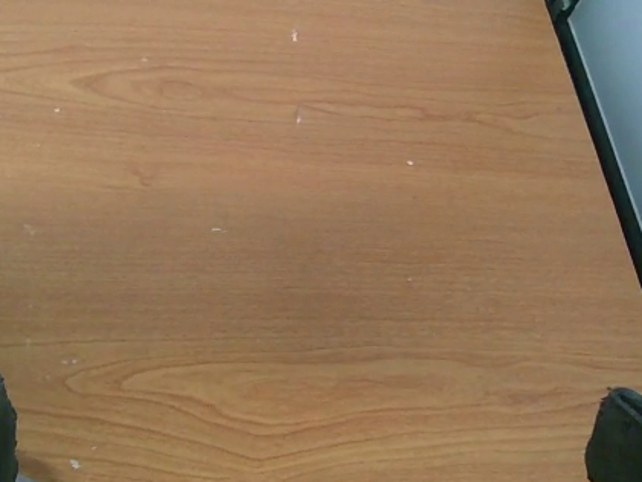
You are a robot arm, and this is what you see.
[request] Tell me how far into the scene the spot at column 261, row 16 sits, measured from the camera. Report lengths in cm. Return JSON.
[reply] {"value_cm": 43.1}
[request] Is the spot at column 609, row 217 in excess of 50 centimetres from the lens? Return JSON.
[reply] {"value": false}
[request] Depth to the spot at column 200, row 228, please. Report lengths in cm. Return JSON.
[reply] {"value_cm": 33.8}
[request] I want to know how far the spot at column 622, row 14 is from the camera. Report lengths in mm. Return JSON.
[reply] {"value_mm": 470}
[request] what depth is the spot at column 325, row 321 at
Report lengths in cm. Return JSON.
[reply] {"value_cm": 32.2}
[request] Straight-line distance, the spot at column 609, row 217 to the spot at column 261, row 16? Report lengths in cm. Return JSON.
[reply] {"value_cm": 27.7}
